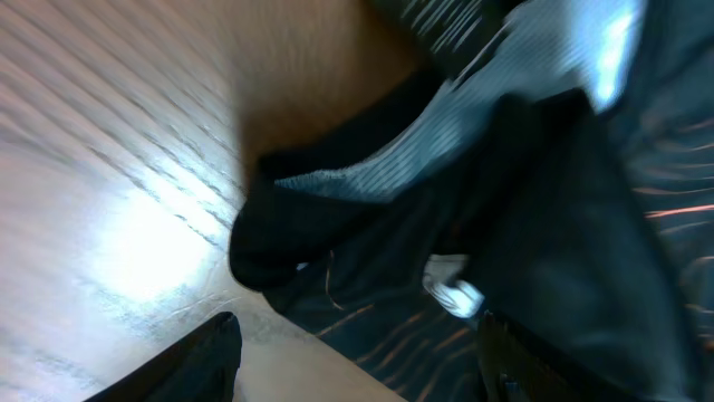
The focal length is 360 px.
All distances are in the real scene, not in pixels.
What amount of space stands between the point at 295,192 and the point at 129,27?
6.9 cm

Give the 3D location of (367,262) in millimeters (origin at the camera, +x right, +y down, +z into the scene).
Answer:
(3, 23, 136)

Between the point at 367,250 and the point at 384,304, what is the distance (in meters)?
0.026

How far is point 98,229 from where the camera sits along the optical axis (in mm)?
120

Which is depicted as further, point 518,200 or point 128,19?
point 518,200

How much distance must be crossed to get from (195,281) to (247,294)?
0.019 metres

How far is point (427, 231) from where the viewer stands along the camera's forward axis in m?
0.137

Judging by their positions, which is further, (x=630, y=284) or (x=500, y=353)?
(x=630, y=284)

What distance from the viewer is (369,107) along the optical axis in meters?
0.125

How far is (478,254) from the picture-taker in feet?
0.448

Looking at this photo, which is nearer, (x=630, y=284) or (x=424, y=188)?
(x=424, y=188)

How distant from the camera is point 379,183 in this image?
0.130 m

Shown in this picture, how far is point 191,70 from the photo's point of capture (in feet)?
0.367

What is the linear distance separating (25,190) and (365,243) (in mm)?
111

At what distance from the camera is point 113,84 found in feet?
0.357

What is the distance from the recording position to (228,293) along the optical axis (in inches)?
5.36

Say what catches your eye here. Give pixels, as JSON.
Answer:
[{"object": "jersey", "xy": [558, 257]}]

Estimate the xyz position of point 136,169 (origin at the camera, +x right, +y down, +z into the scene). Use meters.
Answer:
(-0.073, -0.011, 0.117)
